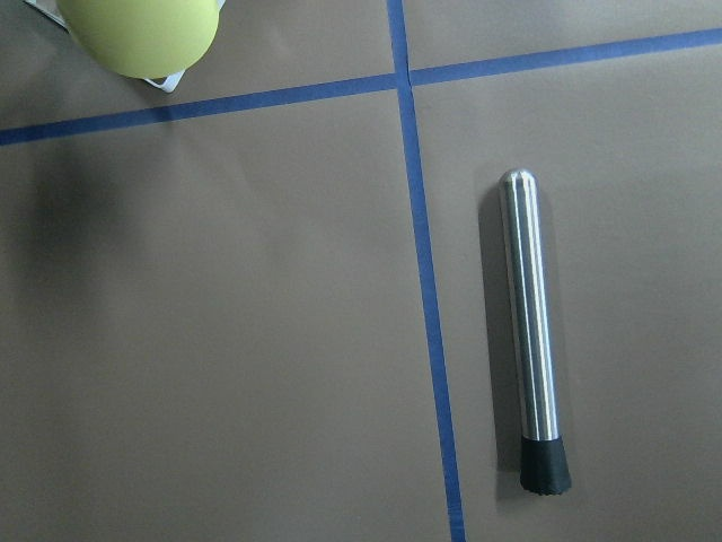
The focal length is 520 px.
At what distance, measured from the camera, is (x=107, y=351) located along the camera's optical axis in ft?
1.187

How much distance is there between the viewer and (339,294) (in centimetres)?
35.4

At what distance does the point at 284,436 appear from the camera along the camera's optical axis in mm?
363

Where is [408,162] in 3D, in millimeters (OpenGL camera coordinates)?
(31, 74, -345)

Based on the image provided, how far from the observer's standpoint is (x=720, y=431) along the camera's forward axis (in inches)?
13.92

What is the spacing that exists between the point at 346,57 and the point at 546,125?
5.39 inches

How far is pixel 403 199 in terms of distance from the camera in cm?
34.7

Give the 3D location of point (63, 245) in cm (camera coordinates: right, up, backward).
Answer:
(-20.2, 1.9, -35.6)

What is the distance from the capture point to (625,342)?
1.150 ft

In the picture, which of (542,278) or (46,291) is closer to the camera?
(542,278)

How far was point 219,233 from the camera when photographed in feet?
1.157

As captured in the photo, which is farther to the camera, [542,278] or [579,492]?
[579,492]

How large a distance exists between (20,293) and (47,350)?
0.044m

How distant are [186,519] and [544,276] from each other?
0.298 metres

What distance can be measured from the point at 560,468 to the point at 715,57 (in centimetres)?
28.2

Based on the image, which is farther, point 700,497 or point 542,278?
point 700,497

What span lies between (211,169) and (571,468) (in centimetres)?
31.7

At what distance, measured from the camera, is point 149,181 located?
35.1 cm

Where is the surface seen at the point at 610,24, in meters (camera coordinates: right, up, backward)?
(0.159, 0.159, -0.333)

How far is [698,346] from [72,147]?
439mm

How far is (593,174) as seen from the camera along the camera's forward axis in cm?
34.2
